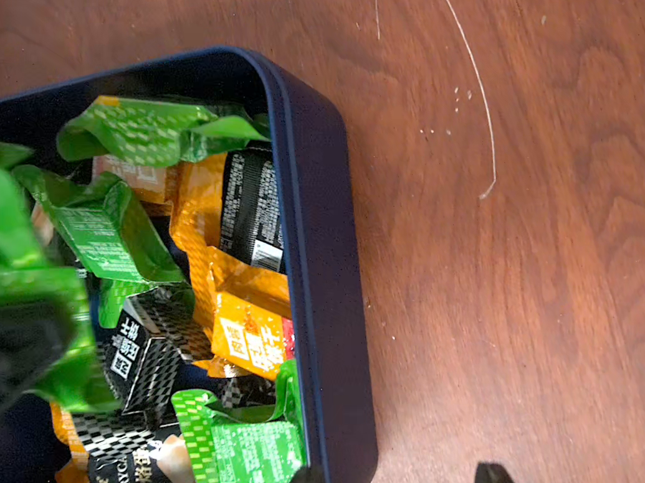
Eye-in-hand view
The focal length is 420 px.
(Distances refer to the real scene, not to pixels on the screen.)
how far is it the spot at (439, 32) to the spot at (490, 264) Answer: about 9.6 centimetres
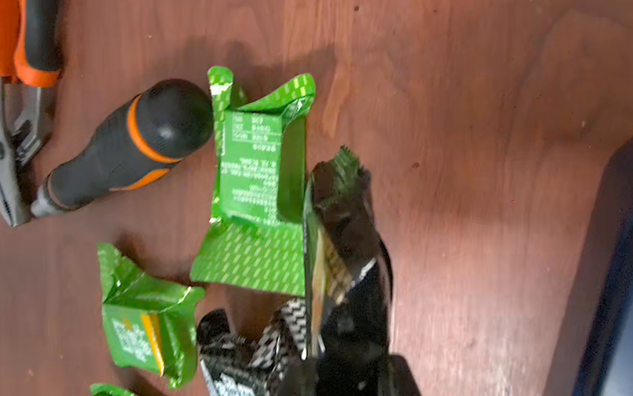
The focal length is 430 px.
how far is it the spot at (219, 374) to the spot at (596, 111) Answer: about 18.1 centimetres
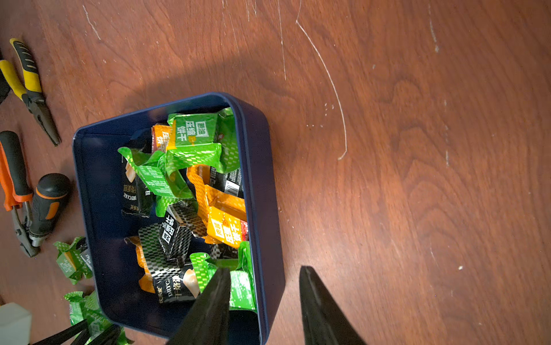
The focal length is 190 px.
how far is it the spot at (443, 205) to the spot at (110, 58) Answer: about 37.0 centimetres
